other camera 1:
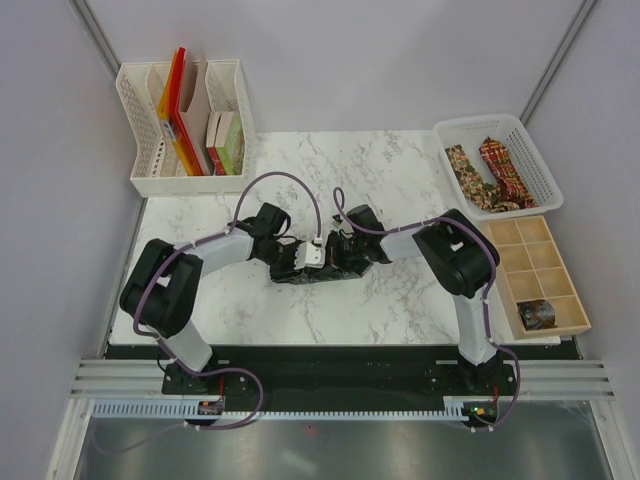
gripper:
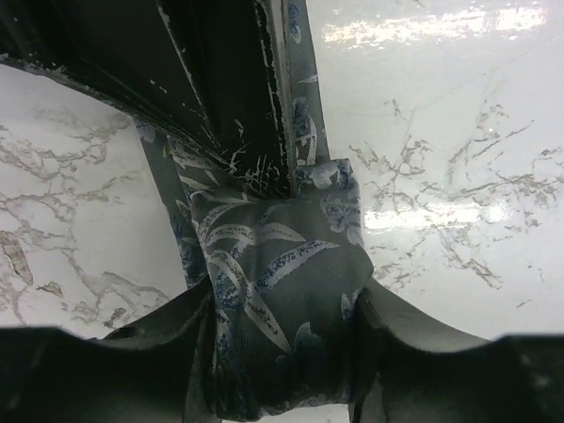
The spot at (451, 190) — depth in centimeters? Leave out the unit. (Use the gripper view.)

14.6

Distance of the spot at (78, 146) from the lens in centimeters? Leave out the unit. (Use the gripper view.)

15.2

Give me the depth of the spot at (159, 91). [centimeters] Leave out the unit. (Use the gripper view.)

10.9

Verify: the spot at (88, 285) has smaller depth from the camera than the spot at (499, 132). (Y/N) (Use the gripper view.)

N

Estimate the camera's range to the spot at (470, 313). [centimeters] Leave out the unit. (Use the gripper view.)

15.6

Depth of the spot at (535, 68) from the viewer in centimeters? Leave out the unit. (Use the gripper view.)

13.4

